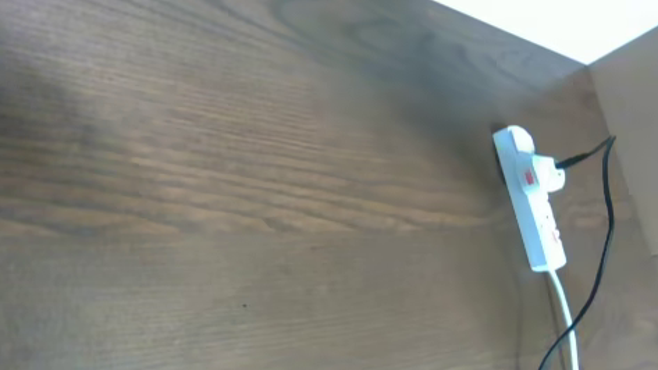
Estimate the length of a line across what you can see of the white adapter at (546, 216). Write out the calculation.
Actual span ≈ 20.2 cm
Edge pixels: (519, 126), (561, 266)
Span in the image = √((561 − 519)² + (266 − 126)²) = 146 px
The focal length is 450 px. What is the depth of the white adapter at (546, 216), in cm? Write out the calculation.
Distance = focal length × actual span ÷ span in the image = 450 × 20.2 ÷ 146 = 62.3 cm
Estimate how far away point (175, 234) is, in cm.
35.0
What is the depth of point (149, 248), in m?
0.34
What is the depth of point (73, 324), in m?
0.29
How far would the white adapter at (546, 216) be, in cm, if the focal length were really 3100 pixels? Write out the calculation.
Distance = focal length × actual span ÷ span in the image = 3100 × 20.2 ÷ 146 = 428.9 cm
